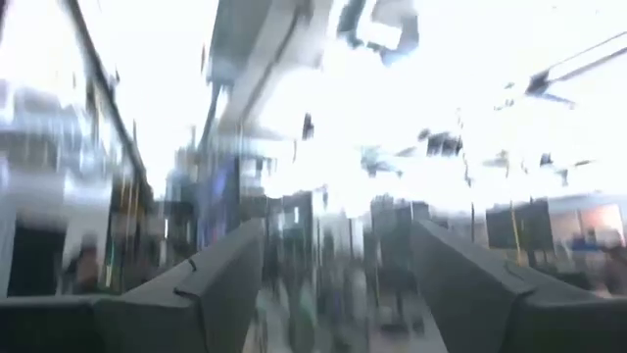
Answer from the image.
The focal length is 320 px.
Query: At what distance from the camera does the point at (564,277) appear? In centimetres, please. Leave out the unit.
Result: 251.8
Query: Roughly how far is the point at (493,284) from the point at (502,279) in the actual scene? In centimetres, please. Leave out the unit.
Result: 0.2
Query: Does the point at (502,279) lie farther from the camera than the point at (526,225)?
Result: No.
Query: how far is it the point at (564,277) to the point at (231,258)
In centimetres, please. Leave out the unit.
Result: 328.5
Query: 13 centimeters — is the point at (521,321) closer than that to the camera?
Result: Yes.
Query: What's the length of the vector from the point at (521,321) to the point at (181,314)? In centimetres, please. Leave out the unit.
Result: 6.1
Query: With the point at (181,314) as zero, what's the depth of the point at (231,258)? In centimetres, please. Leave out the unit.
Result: 2.4
